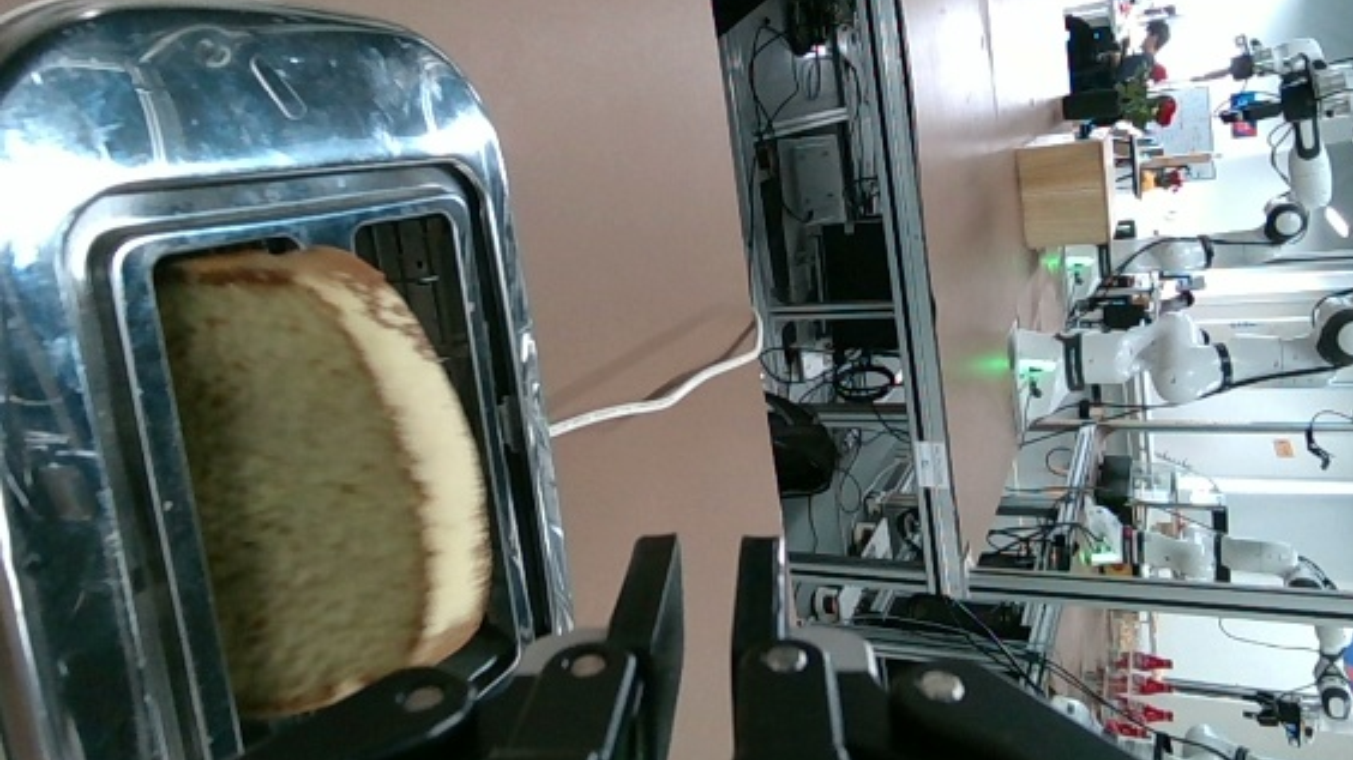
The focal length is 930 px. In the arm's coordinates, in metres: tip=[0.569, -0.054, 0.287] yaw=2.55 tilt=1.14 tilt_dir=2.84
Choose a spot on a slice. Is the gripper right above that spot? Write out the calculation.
Slice: at (315, 473)
Where the gripper would land: (367, 553)
Gap right in the image ≈ -0.006 m
Gap up in the image ≈ 0.018 m
Image right, in the arm's axes = (cos(yaw), sin(yaw)) = (cos(2.55), sin(2.55)) = (-0.830, 0.558)
Image up, in the arm's axes = (-sin(yaw), cos(yaw)) = (-0.558, -0.830)
Move = gap right · image right + gap up · image up = -0.006 · (-0.830, 0.558) + 0.018 · (-0.558, -0.830) = (-0.005, -0.018) m
New position = tip + move = (0.569, -0.054) + (-0.005, -0.018) = (0.564, -0.072) m
Length of the move = √((-0.005)² + (-0.018)²) = 0.019 m
Lined up (within 0.02 m)? 0.019 < 0.02, so yes
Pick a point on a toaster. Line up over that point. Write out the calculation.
Toaster: at (265, 128)
Where the gripper would land: (367, 553)
Gap right in the image ≈ -0.012 m
Gap up in the image ≈ 0.095 m
Image right, in the arm's axes = (cos(yaw), sin(yaw)) = (cos(2.55), sin(2.55)) = (-0.830, 0.558)
Image up, in the arm's axes = (-sin(yaw), cos(yaw)) = (-0.558, -0.830)
Move = gap right · image right + gap up · image up = -0.012 · (-0.830, 0.558) + 0.095 · (-0.558, -0.830) = (-0.043, -0.086) m
New position = tip + move = (0.569, -0.054) + (-0.043, -0.086) = (0.526, -0.140) m
Length of the move = √((-0.043)² + (-0.086)²) = 0.096 m
Lined up already (within 0.02 m)? 0.096 ≥ 0.02, so no
